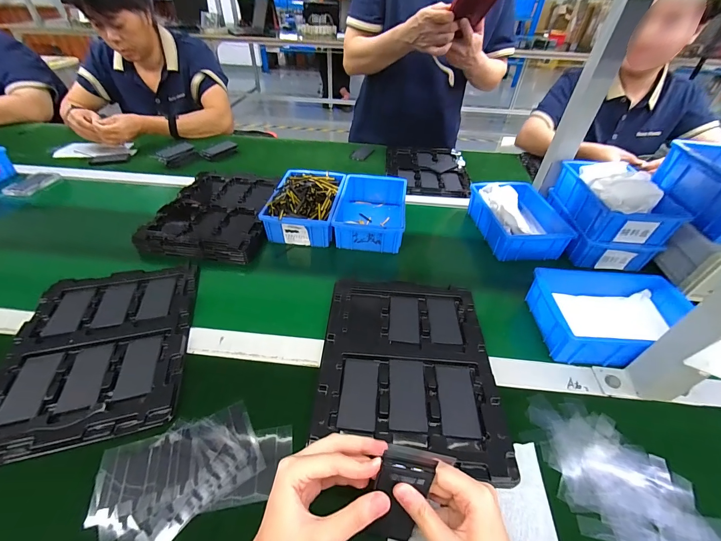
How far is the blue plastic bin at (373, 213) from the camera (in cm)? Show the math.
Edges: (368, 175), (368, 251)
Actual size ≈ 16.0 cm
Size in the image = 251 - 175 = 76 px
Focal length ≈ 310 px
Distance = focal length · actual size / size in the image = 310 · 16.0 / 76 = 65.3 cm
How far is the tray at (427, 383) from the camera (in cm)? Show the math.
Edges: (309, 439), (510, 439)
Actual size ≈ 27.4 cm
Size in the image = 510 - 309 = 201 px
Distance = focal length · actual size / size in the image = 310 · 27.4 / 201 = 42.3 cm
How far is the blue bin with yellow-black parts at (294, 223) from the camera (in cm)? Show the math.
Edges: (259, 214), (333, 214)
Actual size ≈ 15.5 cm
Size in the image = 333 - 259 = 74 px
Distance = focal length · actual size / size in the image = 310 · 15.5 / 74 = 64.9 cm
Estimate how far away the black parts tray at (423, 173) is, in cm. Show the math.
Edges: (386, 171), (469, 176)
Actual size ≈ 23.3 cm
Size in the image = √((469 - 386)² + (176 - 171)²) = 83 px
Distance = focal length · actual size / size in the image = 310 · 23.3 / 83 = 87.0 cm
